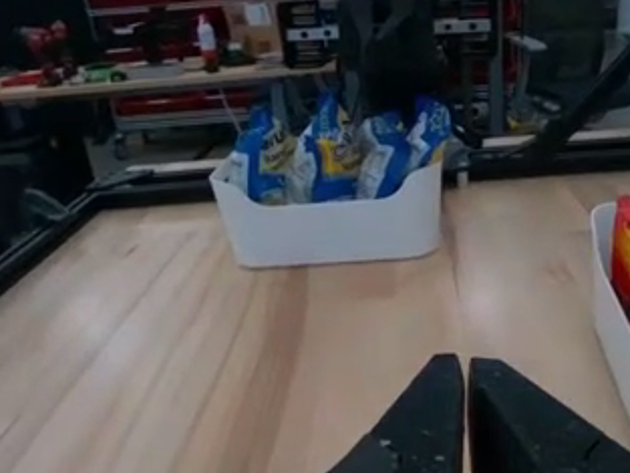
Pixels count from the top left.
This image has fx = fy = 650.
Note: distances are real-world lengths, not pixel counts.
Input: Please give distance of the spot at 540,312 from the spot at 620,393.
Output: approximately 106 mm
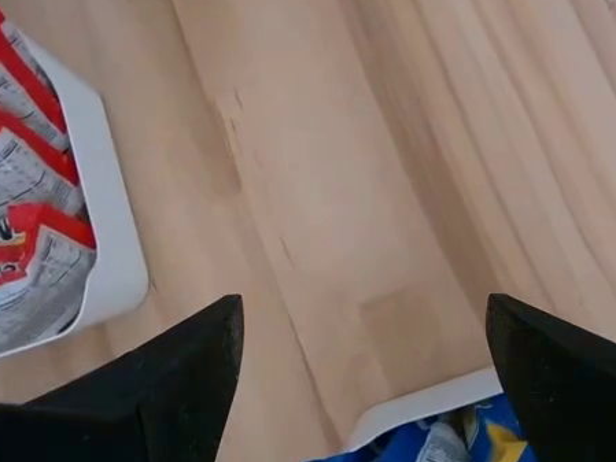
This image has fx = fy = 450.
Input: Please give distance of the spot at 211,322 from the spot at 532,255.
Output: approximately 256 mm
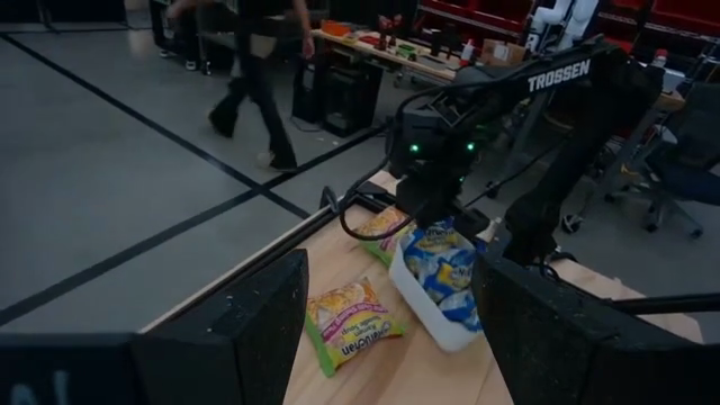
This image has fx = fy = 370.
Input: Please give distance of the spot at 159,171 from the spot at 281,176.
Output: approximately 759 mm
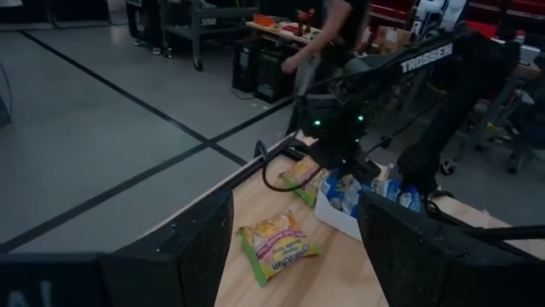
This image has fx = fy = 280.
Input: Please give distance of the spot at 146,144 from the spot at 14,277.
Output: approximately 2367 mm
